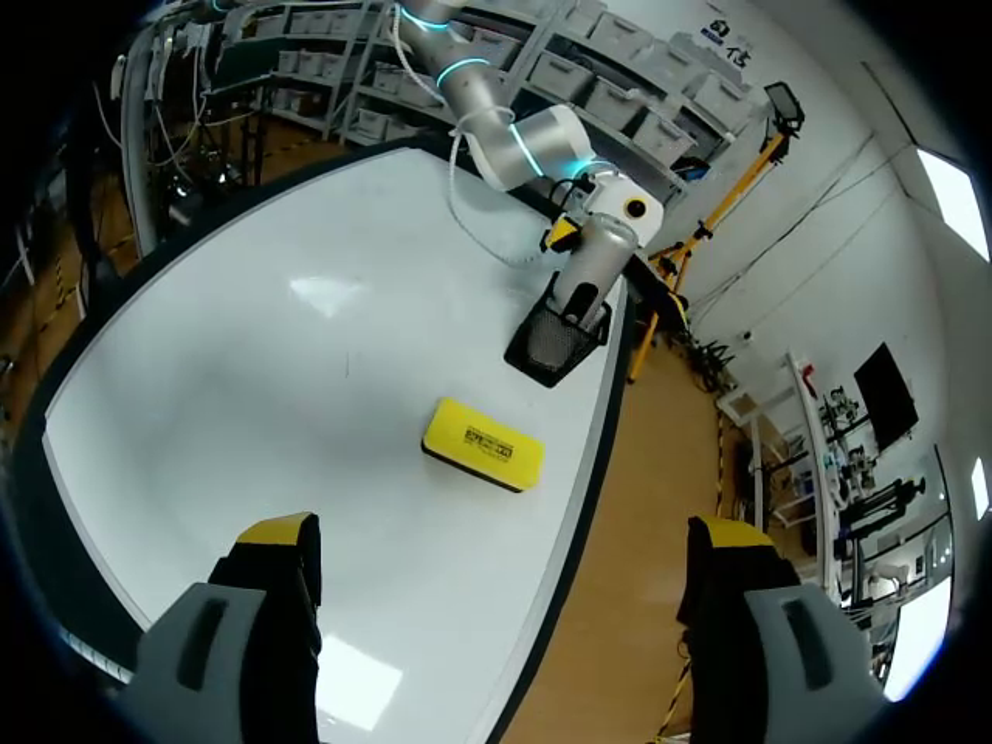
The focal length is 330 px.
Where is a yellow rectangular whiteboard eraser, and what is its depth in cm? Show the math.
Pixel: (462, 437)
Endpoints: (431, 422), (539, 475)
Span in pixels = sqrt((539 - 431)^2 + (475 - 422)^2) = 120 px
Real span: about 10.7 cm
Distance from the camera = focal length * real span / span in pixels = 330 * 10.7 / 120 = 29.4 cm
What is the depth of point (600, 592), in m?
1.064
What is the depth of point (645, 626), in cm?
103.1
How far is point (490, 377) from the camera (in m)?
0.360
